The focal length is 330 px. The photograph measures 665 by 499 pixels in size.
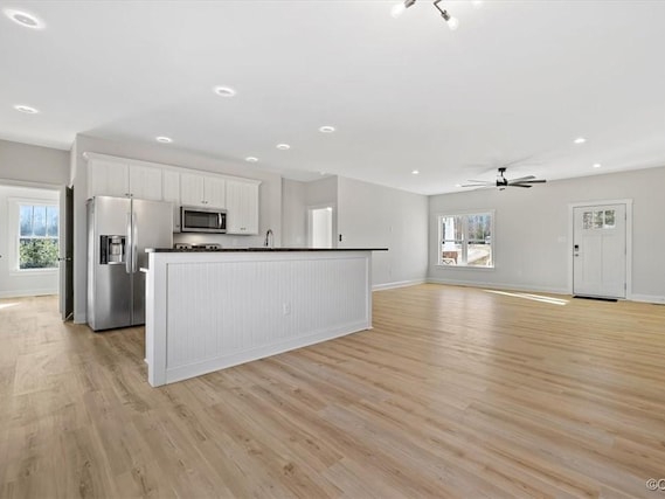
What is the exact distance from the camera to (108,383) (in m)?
2.75

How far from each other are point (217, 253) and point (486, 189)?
25.1 ft

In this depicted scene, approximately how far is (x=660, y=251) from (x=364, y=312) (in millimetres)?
6191

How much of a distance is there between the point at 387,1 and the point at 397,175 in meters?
5.27

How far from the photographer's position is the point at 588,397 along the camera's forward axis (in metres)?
2.33

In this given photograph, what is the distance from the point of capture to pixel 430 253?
9873 millimetres

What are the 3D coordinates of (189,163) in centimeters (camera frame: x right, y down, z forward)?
(-239, -146, 564)

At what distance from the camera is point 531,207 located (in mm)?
7796

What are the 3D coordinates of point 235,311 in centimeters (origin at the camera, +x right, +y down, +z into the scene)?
(-92, 59, 317)

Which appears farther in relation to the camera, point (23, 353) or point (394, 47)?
point (23, 353)

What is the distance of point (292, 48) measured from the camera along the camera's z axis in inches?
101

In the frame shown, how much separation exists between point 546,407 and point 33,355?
4.67 m

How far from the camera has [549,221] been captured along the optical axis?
24.6 ft

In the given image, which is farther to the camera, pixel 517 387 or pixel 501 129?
pixel 501 129

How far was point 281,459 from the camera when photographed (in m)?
1.74

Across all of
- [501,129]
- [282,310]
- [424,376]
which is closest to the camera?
[424,376]

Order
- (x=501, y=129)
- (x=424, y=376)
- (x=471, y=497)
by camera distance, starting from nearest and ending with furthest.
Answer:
(x=471, y=497) < (x=424, y=376) < (x=501, y=129)

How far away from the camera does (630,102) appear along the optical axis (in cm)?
332

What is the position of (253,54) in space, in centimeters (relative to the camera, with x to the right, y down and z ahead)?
(-63, -156, 266)

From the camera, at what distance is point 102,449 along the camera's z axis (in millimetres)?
1866

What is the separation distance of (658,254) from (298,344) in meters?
7.19

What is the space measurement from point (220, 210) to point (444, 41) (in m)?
4.43

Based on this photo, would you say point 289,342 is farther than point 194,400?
Yes
